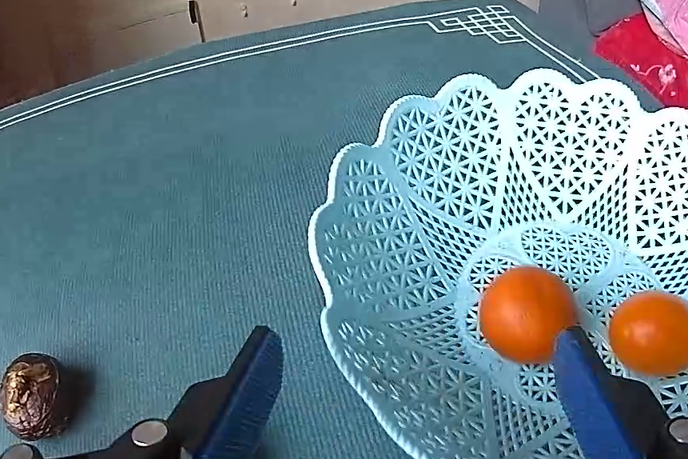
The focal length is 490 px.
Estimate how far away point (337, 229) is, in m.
0.181
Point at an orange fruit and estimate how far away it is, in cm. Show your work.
Pixel: (528, 305)
Edges: (497, 353), (552, 274)
Apparent span = sqrt((552 - 497)**2 + (353 - 274)**2) = 96 px
Physical span ~ 3.6 cm
Depth = focal length * physical span / apparent span = 490 * 3.6 / 96 = 18.4 cm
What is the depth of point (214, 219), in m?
0.249
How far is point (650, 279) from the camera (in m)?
0.223
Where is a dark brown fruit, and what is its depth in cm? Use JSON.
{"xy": [30, 391], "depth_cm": 14.8}
